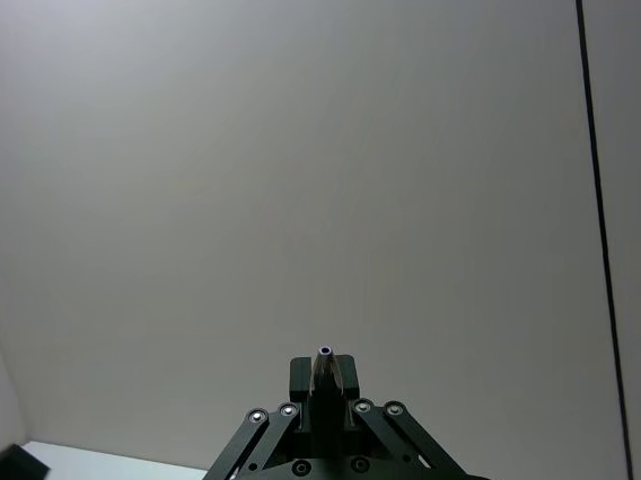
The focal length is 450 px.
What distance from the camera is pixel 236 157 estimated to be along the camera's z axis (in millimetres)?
525

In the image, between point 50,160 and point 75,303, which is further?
point 75,303

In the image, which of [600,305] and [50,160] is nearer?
[600,305]

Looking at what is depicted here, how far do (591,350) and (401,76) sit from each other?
312 mm

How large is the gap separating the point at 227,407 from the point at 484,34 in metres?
0.58

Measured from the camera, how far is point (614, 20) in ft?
1.11

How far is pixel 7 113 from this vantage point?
664mm

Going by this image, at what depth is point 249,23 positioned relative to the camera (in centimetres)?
46.8

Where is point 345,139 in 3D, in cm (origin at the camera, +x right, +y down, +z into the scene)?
(2.6, -10.5, 46.2)

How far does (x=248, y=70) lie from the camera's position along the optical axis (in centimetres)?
48.4

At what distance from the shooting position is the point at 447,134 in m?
0.42

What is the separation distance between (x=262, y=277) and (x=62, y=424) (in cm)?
62.3

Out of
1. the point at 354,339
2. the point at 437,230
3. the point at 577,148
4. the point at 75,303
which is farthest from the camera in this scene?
the point at 75,303

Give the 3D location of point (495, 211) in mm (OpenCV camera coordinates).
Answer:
(164, -27, 417)

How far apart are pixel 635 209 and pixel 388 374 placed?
297 millimetres

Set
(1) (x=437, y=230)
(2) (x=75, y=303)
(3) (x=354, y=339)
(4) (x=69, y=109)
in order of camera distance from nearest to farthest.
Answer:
(1) (x=437, y=230), (3) (x=354, y=339), (4) (x=69, y=109), (2) (x=75, y=303)

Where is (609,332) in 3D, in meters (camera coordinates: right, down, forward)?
(0.261, 0.084, 0.403)

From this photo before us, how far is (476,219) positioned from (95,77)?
50.8 centimetres

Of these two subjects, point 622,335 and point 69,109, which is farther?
point 69,109

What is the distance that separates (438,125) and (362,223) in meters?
0.13

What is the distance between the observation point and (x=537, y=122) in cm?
38.2

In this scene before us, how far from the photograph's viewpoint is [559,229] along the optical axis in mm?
397

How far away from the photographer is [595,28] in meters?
0.35
